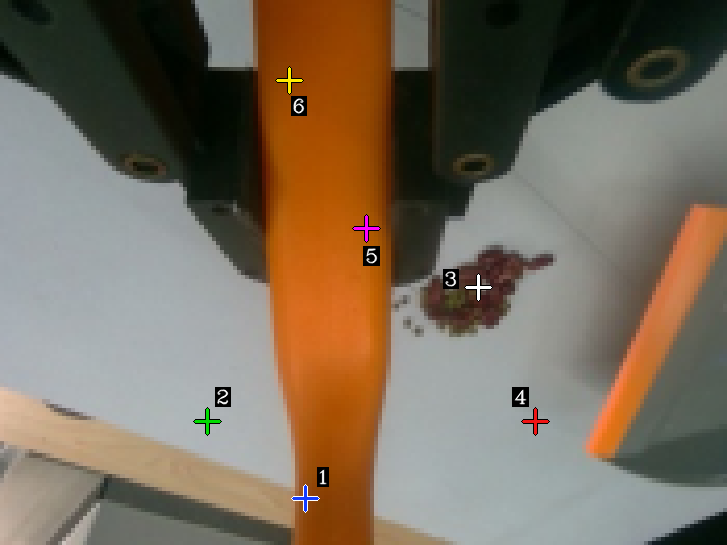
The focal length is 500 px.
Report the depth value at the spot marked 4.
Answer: Approx. 35.7 centimetres
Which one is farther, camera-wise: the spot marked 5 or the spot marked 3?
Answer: The spot marked 3
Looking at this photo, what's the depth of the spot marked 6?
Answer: Approx. 7.6 centimetres
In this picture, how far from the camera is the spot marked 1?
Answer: Approx. 10.0 centimetres
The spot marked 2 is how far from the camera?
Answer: Approx. 34.3 centimetres
